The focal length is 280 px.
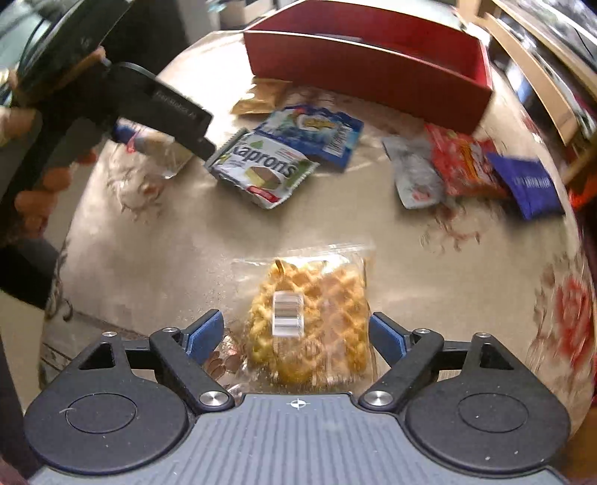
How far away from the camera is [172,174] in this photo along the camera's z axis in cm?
23.7

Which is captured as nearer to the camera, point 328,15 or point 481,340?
point 481,340

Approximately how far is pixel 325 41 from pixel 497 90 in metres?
0.292

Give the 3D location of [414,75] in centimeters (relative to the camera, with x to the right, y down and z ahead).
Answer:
(10.5, -16.2, 19.9)

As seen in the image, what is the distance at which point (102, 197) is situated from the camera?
0.818ft

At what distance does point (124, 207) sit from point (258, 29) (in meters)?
0.263

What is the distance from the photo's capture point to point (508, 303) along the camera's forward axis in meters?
0.182

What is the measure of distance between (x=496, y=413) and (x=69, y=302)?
1.003 ft

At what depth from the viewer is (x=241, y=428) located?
4.7 cm

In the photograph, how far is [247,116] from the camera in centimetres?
27.2

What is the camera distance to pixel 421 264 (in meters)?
0.201

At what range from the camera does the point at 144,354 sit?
0.255 ft

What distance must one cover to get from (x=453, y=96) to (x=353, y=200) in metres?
0.142

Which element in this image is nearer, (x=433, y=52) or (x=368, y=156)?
(x=368, y=156)

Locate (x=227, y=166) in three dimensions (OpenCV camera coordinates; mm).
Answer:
(-60, -73, 221)

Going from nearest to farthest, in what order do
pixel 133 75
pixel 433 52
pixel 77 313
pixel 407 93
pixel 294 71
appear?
pixel 133 75
pixel 77 313
pixel 407 93
pixel 294 71
pixel 433 52

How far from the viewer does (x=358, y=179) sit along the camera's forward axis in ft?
0.769

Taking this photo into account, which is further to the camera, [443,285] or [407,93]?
[407,93]

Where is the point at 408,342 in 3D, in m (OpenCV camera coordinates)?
(0.039, 0.031, 0.089)

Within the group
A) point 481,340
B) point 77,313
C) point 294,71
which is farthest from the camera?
point 294,71

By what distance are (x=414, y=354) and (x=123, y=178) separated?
315 millimetres

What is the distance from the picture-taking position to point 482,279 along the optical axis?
7.56 inches

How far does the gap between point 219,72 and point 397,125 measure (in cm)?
25.6
